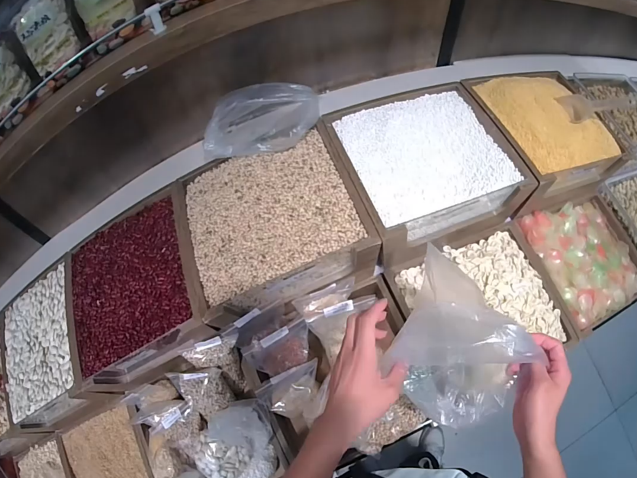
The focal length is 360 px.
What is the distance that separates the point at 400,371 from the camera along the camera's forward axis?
404 mm

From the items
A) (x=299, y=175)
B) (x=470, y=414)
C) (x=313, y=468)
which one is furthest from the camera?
(x=299, y=175)

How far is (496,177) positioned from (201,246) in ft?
1.945

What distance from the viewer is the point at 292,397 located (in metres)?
0.661

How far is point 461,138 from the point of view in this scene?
75.3cm

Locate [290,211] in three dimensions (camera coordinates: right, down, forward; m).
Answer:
(-0.055, -0.052, 0.693)

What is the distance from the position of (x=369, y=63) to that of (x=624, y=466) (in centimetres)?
207.7

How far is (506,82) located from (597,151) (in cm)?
27.7

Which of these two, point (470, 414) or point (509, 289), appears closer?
point (470, 414)

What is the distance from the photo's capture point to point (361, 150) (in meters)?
0.725

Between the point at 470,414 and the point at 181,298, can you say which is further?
the point at 181,298

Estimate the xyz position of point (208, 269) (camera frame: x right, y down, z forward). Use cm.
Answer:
(-20.5, 4.8, 64.9)

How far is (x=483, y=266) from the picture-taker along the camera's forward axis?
696 mm

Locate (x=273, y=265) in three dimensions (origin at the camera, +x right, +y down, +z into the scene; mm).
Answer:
(-78, 44, 630)

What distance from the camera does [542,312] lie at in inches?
25.97

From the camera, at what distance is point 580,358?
1262 mm

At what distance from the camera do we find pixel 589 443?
1.100m

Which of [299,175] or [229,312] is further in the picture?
[299,175]

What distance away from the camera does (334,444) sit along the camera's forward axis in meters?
0.364

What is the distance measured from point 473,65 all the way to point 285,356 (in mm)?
891

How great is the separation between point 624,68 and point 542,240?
95.7 centimetres

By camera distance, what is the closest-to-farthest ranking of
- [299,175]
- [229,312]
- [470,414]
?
[470,414], [229,312], [299,175]

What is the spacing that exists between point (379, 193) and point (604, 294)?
612 mm
